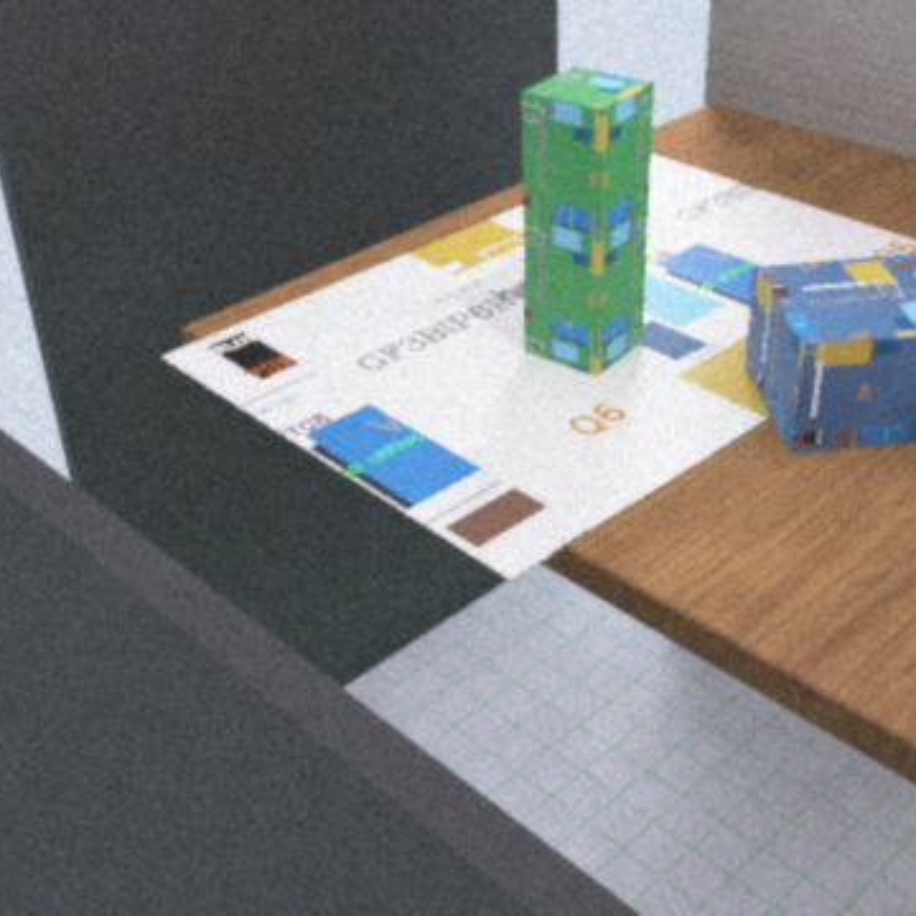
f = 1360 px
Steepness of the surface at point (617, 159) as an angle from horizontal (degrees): 90 deg
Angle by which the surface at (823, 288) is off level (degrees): 0 deg
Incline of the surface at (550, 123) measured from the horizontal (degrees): 90 deg
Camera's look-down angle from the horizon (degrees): 34 deg
